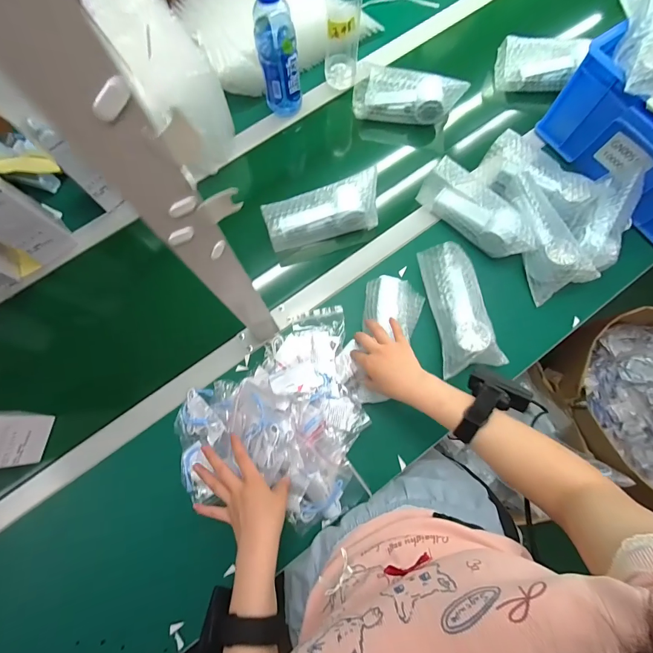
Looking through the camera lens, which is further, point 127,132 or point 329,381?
point 329,381

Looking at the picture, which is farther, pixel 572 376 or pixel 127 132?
pixel 572 376

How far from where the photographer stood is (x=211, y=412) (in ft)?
1.764

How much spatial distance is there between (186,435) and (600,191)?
80.5 centimetres

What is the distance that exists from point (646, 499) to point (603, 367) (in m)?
0.394

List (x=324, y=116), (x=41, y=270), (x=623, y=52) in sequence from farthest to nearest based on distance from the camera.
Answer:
(x=324, y=116) > (x=41, y=270) > (x=623, y=52)

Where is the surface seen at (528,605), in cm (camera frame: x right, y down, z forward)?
(10.7, 14.8, 18.2)

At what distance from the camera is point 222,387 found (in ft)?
1.852

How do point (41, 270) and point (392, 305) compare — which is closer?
point (392, 305)

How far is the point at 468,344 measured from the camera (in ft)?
1.714

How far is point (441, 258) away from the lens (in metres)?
0.548

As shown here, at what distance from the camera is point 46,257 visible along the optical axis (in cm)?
60.7

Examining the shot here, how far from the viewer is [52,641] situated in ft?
1.608

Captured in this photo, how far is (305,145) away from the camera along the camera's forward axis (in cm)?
82.7

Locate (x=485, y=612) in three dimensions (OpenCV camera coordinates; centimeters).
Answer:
(8.8, 15.8, 19.0)

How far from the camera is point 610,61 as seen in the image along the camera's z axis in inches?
20.47

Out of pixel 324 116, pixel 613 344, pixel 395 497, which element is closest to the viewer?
pixel 395 497

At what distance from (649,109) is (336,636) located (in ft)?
2.468

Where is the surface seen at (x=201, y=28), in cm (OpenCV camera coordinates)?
(-23.1, -55.1, 63.4)

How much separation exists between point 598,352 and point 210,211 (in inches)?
50.25

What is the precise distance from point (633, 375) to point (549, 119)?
33.42 inches

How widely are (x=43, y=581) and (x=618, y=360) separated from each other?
4.846 feet

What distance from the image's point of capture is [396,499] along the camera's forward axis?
0.444 m
